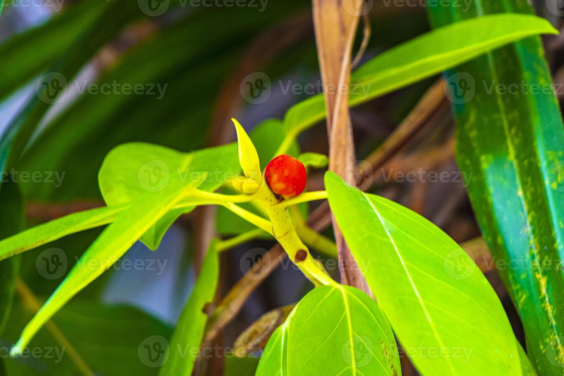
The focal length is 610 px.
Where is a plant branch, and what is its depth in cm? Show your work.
Position in the image: (305, 198)
Endpoints: (280, 204), (326, 193)
Size in the image = √((326 - 280)² + (204 - 193)²) = 47 px
Real size ≈ 1.1 cm
Depth = focal length × real size / size in the image = 610 × 1.1 / 47 = 14.3 cm
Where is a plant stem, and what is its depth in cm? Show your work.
Position in the image: (290, 236)
Endpoints: (259, 188), (322, 284)
Size in the image = √((322 - 259)² + (284 - 188)²) = 115 px
Real size ≈ 2.8 cm
Depth = focal length × real size / size in the image = 610 × 2.8 / 115 = 14.9 cm
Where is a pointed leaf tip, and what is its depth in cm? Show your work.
Position in the image: (248, 154)
Endpoints: (233, 117), (259, 183)
Size in the image = √((259 - 233)² + (183 - 117)²) = 71 px
Real size ≈ 1.6 cm
Depth = focal length × real size / size in the image = 610 × 1.6 / 71 = 13.7 cm
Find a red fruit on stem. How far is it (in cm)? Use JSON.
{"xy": [286, 176], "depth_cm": 13.8}
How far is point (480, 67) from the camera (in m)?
0.21
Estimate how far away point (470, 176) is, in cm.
19.4
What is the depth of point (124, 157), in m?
0.17
